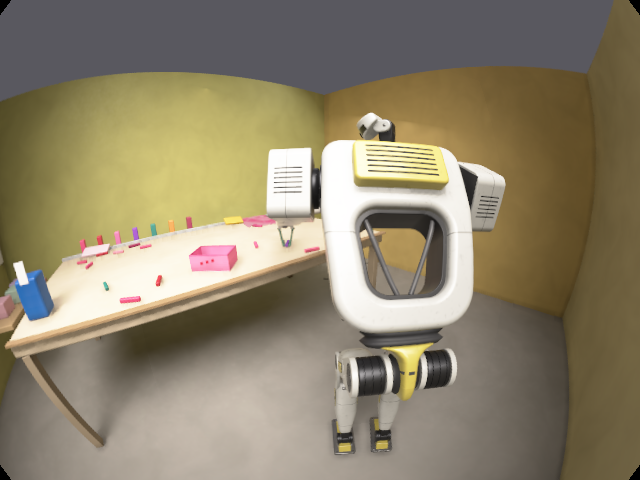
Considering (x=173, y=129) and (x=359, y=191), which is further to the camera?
(x=173, y=129)

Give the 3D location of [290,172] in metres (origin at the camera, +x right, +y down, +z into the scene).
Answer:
(-0.074, -0.169, 0.571)

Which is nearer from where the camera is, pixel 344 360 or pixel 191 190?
pixel 344 360

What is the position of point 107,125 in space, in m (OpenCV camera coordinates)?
(-2.167, -1.167, 1.498)

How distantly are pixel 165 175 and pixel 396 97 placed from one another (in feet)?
9.453

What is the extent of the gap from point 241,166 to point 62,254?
2412mm

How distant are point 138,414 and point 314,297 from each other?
1918mm

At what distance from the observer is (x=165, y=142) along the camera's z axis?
2.014 metres

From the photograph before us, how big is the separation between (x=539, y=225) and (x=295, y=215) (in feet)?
8.133

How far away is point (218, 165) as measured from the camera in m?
2.517

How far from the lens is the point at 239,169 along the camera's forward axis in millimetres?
2716

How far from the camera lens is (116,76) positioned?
1.369 m

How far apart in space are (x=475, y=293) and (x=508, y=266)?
1.651 feet

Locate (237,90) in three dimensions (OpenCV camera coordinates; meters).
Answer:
(-1.027, -1.862, 2.403)

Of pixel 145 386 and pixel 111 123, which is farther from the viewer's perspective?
pixel 111 123

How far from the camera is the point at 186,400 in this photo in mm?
1056

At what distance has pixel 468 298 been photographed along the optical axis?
46.8 cm

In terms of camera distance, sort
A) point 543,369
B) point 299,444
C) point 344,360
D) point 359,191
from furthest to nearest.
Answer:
point 543,369 > point 299,444 > point 344,360 > point 359,191

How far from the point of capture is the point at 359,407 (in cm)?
111.0

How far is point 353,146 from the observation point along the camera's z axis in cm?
55.1

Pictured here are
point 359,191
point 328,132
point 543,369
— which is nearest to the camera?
point 359,191

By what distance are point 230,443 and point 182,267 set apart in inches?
39.35

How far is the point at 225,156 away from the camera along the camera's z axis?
2549mm
